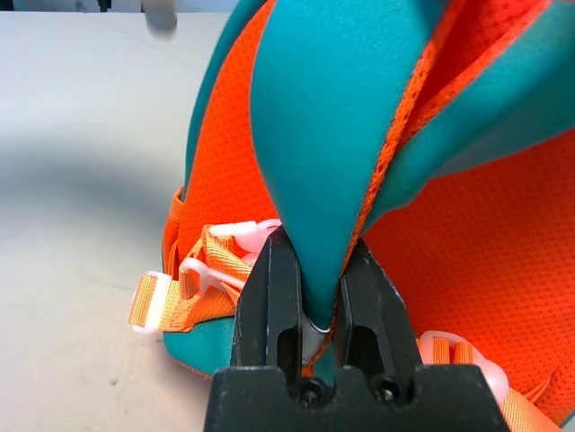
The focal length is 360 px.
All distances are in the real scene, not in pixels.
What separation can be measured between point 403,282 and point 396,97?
3.63 inches

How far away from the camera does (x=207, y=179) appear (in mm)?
155

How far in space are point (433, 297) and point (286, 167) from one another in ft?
0.306

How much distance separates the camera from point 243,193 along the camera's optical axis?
0.149 meters

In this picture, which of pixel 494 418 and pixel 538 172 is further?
pixel 538 172

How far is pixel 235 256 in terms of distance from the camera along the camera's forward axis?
141 mm

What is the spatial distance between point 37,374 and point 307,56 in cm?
22.0

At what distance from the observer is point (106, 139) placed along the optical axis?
0.394 meters

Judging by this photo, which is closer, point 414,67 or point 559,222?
point 414,67

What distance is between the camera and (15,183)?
0.996 feet

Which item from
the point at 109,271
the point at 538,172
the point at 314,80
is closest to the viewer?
the point at 314,80

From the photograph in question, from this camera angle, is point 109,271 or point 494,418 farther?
point 109,271

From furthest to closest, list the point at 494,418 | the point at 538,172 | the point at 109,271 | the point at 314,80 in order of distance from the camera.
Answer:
the point at 109,271
the point at 538,172
the point at 314,80
the point at 494,418

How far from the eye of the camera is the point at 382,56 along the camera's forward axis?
73mm

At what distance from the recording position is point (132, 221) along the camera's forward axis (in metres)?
0.306

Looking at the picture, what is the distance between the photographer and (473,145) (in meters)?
0.080

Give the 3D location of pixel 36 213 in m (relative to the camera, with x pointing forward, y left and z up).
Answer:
(0.282, 0.199, 0.002)

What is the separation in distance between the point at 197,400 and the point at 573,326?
0.618 feet

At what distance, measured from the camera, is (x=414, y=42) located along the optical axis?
0.071 m

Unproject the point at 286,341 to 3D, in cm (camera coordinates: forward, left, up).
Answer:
(8.0, -0.1, -2.9)

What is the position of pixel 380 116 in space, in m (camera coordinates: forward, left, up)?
(0.077, -0.021, 0.022)

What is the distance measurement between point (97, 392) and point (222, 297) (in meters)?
0.110

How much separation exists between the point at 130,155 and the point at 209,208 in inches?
10.59
